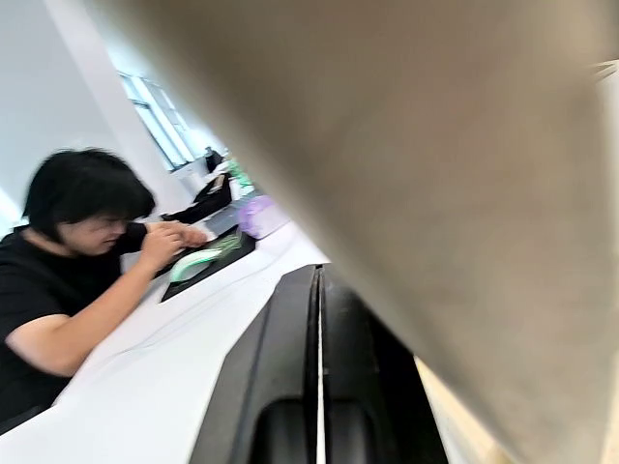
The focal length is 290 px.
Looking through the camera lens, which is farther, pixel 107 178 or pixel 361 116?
pixel 107 178

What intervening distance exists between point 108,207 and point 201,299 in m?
0.378

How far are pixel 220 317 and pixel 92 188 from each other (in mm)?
502

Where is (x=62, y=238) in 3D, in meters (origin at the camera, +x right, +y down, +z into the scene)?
(-0.603, -0.035, 0.696)

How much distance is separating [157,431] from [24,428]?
0.320 m

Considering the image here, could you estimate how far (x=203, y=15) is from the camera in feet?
0.281

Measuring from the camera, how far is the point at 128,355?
0.484 metres

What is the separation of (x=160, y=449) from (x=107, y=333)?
428mm

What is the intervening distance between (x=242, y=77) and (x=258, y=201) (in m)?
0.603

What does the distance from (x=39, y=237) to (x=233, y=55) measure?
0.879 meters

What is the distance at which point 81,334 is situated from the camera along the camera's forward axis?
1.888ft

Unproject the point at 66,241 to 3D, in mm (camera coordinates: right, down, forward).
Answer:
(-597, -28, 701)

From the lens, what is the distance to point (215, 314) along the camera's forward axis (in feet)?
1.505

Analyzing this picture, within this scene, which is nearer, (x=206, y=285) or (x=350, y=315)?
(x=350, y=315)

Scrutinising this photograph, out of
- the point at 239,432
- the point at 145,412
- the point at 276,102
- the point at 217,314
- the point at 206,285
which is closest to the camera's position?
the point at 239,432

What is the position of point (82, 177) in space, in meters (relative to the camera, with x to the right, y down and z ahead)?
(-0.533, -0.173, 0.670)

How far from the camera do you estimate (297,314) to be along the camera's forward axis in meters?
0.070

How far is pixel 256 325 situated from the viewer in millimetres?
70

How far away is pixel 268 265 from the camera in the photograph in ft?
1.710

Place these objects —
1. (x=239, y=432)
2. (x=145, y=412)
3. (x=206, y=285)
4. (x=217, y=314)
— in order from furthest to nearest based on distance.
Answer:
(x=206, y=285) → (x=217, y=314) → (x=145, y=412) → (x=239, y=432)

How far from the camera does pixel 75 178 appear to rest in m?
0.665

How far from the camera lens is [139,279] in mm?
673

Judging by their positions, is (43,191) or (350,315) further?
(43,191)
